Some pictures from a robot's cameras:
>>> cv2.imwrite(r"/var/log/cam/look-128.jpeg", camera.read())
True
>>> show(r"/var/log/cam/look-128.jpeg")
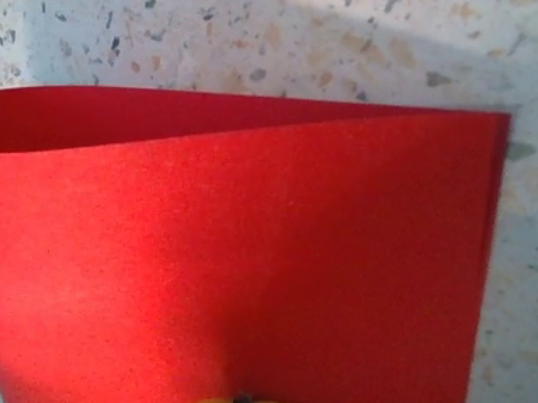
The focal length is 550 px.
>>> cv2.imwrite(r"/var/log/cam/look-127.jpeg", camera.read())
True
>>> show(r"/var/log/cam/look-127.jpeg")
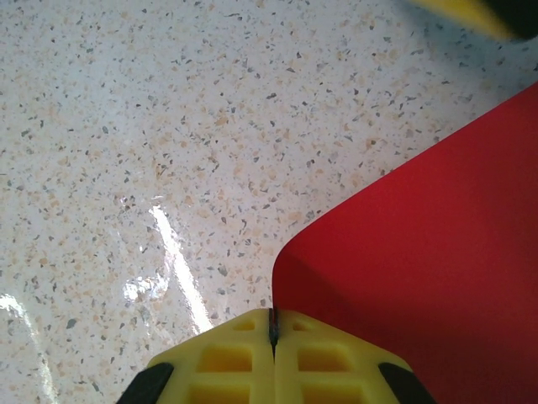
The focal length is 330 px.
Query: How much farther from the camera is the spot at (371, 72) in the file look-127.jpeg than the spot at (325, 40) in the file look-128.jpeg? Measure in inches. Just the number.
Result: 2.5
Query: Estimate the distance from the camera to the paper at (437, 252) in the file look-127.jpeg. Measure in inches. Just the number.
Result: 4.3
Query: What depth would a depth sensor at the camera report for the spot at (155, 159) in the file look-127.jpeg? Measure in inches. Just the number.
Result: 5.9
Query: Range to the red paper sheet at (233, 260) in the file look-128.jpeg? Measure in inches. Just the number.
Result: 3.2
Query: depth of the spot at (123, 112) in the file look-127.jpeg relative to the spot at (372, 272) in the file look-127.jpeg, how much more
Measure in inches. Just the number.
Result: 1.8
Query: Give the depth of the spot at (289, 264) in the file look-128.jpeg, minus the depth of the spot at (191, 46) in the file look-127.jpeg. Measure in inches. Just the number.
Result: -3.1
